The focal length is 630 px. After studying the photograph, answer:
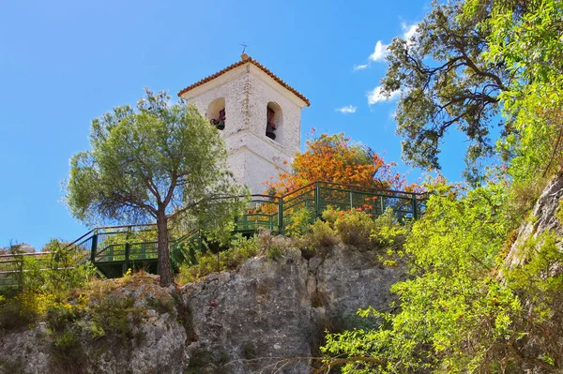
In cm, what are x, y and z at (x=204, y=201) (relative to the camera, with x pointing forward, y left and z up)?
(1393, 170, -31)

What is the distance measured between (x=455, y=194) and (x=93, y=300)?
22.5 ft

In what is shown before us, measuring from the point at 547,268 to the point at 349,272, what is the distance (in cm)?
682

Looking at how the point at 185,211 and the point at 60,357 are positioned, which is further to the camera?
the point at 185,211

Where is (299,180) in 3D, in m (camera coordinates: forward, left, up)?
(20.30, -0.59, 0.21)

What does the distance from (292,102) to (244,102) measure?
3216 millimetres

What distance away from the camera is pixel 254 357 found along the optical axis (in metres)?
11.7

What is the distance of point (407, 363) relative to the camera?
8.04 m

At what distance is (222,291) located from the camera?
12.6 metres

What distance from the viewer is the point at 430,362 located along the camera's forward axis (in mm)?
9344

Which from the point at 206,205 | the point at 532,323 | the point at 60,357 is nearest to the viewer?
the point at 532,323

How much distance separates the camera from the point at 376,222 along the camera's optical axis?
14.2 meters

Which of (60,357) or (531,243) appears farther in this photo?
(60,357)

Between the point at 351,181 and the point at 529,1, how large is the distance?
1111cm

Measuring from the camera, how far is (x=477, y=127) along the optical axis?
1761 cm

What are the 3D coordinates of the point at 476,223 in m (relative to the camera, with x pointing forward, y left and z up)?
(8.78, -2.70, -0.51)

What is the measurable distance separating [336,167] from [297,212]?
6.52 metres

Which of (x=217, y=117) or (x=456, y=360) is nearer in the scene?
(x=456, y=360)

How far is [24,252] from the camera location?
1484 cm

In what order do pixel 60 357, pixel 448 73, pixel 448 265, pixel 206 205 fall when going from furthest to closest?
pixel 448 73 > pixel 206 205 > pixel 60 357 > pixel 448 265

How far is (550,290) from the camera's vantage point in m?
6.63

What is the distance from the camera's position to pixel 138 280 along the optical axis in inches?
500

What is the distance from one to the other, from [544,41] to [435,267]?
3.33 m
